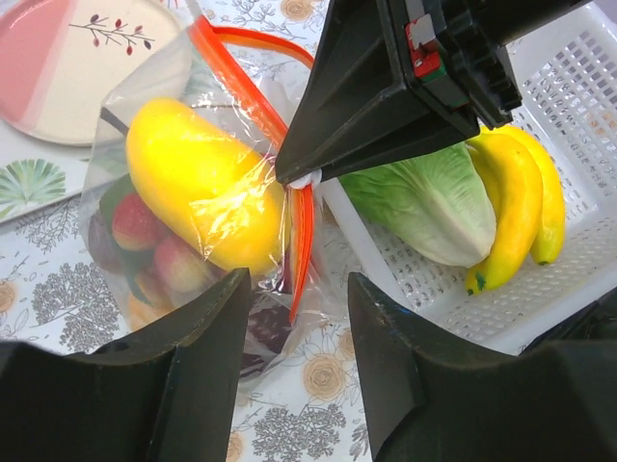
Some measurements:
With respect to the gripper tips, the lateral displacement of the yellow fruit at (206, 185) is 45 millimetres to the left.
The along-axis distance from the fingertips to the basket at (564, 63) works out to 329 millimetres.
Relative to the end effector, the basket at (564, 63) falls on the right.
